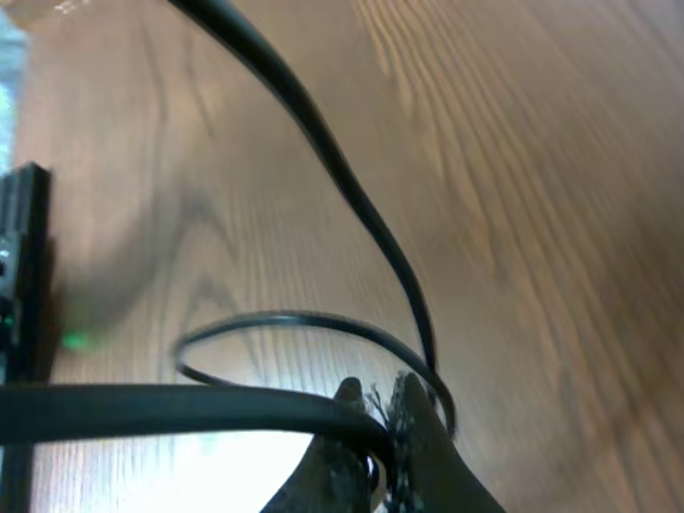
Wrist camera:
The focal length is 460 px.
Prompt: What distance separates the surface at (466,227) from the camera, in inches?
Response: 13.2 inches

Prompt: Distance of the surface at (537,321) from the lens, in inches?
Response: 11.4 inches

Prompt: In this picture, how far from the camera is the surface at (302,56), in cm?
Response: 48.6 centimetres

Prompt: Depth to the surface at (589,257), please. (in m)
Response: 0.297 metres

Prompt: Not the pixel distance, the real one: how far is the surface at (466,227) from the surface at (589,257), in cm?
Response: 8.5 centimetres

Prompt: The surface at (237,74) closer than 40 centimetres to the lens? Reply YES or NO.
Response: NO

